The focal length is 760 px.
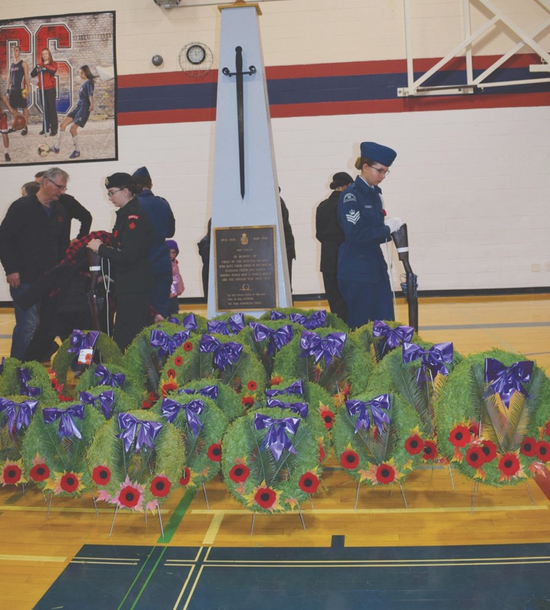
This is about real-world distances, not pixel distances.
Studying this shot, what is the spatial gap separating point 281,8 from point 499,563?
8.89 metres

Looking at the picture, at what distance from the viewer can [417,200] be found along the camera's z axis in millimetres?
9944

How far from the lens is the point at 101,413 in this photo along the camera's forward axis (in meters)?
2.95

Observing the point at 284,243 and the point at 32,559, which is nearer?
the point at 32,559

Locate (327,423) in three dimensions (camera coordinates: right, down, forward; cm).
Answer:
(22, 49, 314)

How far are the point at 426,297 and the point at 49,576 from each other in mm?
8264

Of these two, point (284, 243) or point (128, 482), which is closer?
point (128, 482)

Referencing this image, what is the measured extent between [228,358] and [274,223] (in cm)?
175

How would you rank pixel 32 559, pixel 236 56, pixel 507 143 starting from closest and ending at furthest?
1. pixel 32 559
2. pixel 236 56
3. pixel 507 143

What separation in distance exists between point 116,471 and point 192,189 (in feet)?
25.9

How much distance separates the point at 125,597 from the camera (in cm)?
216

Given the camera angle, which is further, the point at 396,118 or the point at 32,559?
the point at 396,118

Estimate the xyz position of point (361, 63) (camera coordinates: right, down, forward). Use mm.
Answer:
(1121, -3132, 9828)

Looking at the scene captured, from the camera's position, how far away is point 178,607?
210 centimetres

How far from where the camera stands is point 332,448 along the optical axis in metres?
3.44

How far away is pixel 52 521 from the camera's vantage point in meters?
2.76

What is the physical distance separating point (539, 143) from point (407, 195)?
5.88 ft

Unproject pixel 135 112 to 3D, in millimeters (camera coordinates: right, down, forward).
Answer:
(-1876, -2589, 10167)

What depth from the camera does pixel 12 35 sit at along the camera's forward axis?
10.3 meters

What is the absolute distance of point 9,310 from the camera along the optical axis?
10.4 metres

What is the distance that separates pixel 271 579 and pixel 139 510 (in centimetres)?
54

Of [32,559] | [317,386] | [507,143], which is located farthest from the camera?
[507,143]

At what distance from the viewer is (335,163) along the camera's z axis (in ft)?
32.7
